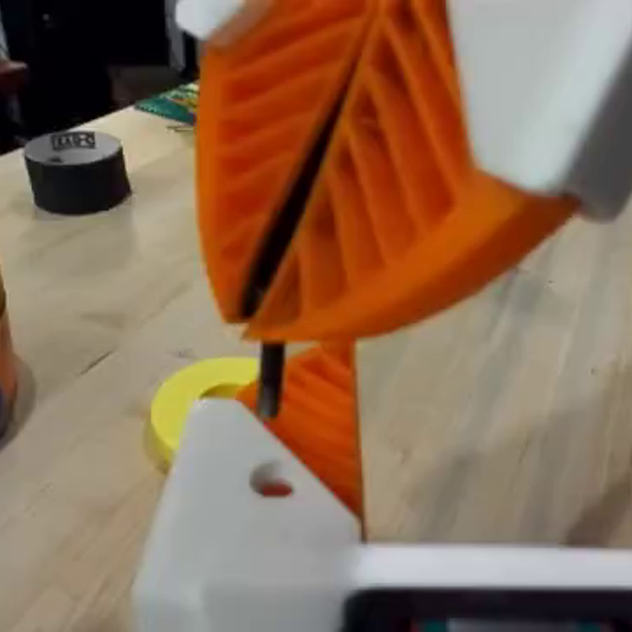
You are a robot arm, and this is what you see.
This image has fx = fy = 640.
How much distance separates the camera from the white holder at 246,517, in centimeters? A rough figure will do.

10

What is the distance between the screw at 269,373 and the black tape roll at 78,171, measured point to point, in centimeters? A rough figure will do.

52

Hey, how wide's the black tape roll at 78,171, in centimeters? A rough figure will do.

8

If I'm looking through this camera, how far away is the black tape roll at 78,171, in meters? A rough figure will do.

0.56

